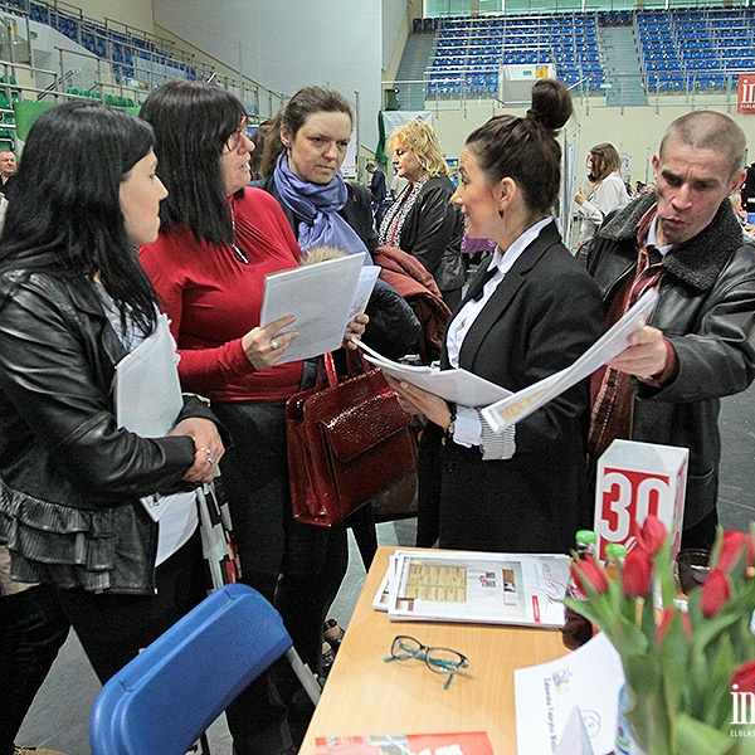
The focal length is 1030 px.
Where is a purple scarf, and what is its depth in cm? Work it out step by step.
Position in the image: (317, 209)
Edge pixels: (277, 159), (354, 253)
Apparent size = √((354 - 277)² + (253 - 159)²) = 122 px
Actual size ≈ 27.6 cm
Depth = focal length · actual size / apparent size = 1030 · 27.6 / 122 = 233.0 cm
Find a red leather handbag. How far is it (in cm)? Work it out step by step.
Position in the image: (345, 442)
Edge pixels: (320, 525), (368, 365)
Apparent size = √((368 - 320)² + (525 - 365)²) = 167 px
Actual size ≈ 32.2 cm
Depth = focal length · actual size / apparent size = 1030 · 32.2 / 167 = 198.6 cm
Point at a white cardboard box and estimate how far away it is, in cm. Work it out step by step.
Position in the image: (639, 490)
Edge pixels: (599, 551), (672, 446)
Apparent size = √((672 - 599)² + (551 - 446)²) = 128 px
Actual size ≈ 17.7 cm
Depth = focal length · actual size / apparent size = 1030 · 17.7 / 128 = 142.4 cm
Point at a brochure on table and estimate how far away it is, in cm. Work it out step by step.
Position in the image: (477, 588)
Edge pixels: (381, 588), (565, 588)
Apparent size = 565 - 381 = 184 px
Actual size ≈ 27.9 cm
Depth = focal length · actual size / apparent size = 1030 · 27.9 / 184 = 156.2 cm
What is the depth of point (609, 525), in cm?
143.8
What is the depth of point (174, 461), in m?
1.543
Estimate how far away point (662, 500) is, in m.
1.398
